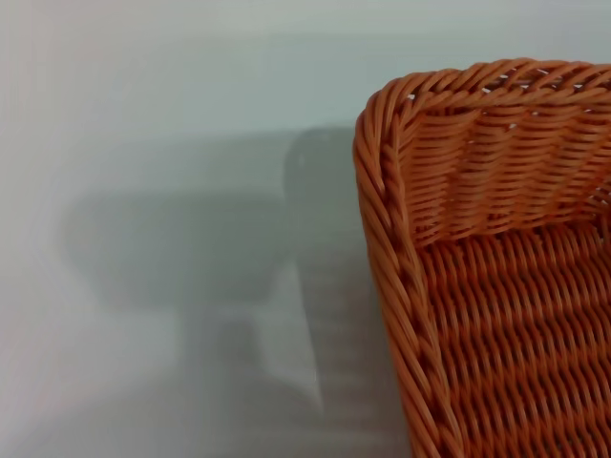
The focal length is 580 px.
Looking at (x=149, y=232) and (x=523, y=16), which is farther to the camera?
(x=523, y=16)

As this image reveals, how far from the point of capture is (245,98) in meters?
0.302

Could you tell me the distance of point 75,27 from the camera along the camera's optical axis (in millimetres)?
298

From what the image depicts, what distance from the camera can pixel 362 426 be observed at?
0.254 meters

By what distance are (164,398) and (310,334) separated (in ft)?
0.224

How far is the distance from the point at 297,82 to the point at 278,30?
3.5 cm

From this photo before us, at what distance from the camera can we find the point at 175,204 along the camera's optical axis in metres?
0.273

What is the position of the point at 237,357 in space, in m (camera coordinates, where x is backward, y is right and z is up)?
(-0.253, -0.027, -0.055)

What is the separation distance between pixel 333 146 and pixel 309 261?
6.6 cm

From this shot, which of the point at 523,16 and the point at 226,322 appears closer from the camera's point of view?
the point at 226,322

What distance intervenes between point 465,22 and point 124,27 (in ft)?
0.648

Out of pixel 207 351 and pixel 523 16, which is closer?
pixel 207 351

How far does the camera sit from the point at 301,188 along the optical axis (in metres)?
0.290

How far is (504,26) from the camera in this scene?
35.9 cm

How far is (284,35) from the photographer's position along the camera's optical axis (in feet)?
1.057

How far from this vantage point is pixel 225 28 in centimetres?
31.6

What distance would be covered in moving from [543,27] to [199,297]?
273 mm

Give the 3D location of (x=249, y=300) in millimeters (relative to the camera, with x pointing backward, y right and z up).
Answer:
(-263, -22, -31)

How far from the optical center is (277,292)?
267 mm

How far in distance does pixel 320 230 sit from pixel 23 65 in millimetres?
165

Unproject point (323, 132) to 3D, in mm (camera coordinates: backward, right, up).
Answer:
(-304, 13, 52)
